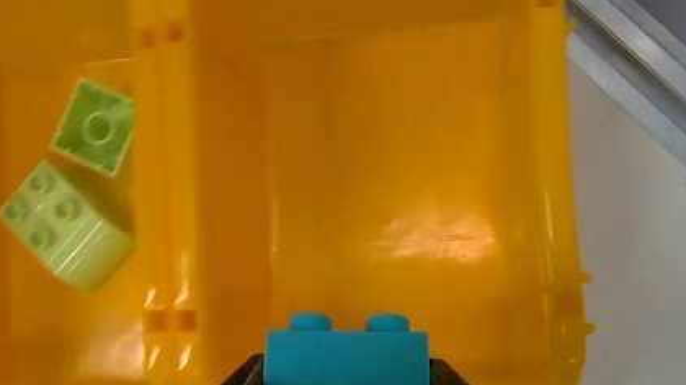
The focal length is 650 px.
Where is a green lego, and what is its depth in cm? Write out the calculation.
Location: (48, 214)
Edges: (19, 188), (110, 272)
Apparent size = √((110 - 19)² + (272 - 188)²) = 124 px
Physical size ≈ 5.0 cm
Distance = focal length × physical size / apparent size = 650 × 5.0 / 124 = 26.2 cm
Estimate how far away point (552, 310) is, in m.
0.182
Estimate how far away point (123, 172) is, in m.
0.271
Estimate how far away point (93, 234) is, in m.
0.261
